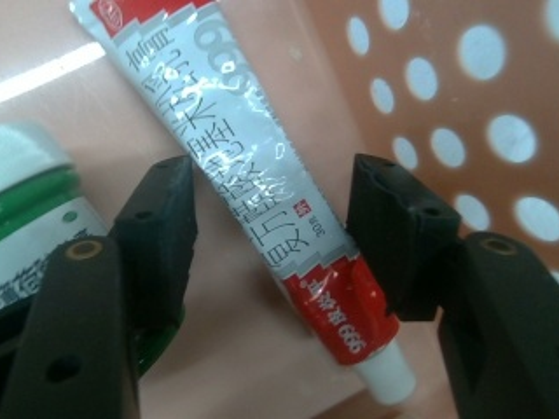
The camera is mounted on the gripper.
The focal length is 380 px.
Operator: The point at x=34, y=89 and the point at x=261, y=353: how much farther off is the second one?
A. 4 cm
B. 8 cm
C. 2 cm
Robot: C
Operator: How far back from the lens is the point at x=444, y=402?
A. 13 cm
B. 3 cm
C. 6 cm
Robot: A
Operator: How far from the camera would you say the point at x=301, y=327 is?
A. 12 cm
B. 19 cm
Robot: A
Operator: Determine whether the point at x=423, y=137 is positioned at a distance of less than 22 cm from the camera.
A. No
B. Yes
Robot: B
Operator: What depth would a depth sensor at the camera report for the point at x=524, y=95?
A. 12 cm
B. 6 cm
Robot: B
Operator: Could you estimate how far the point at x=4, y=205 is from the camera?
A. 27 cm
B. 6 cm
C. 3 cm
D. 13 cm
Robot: B
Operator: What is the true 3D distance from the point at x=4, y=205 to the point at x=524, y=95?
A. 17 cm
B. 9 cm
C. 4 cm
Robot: B
